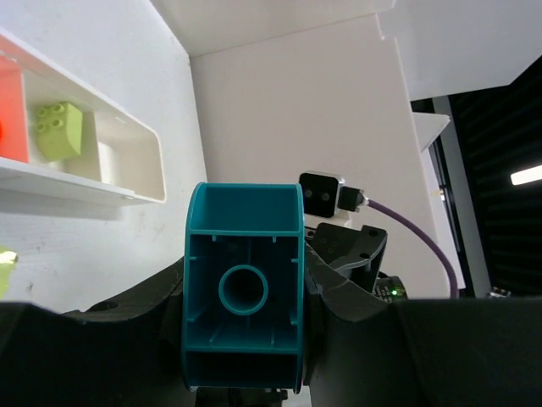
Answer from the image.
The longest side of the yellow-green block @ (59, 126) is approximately 5.2 centimetres.
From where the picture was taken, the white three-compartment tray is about 43.1 centimetres away.
